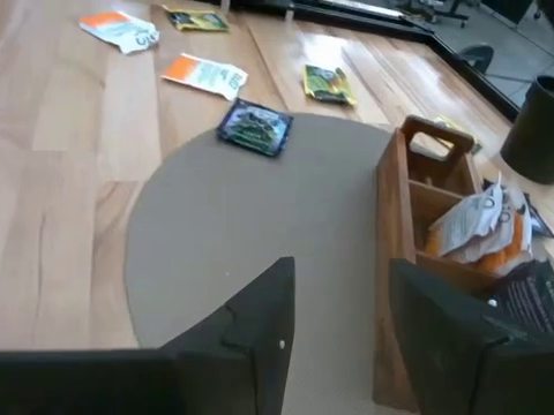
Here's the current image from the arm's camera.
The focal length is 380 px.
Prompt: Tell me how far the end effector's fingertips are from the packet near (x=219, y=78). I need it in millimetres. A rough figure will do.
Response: 373

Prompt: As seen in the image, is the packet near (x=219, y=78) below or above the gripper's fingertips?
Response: above

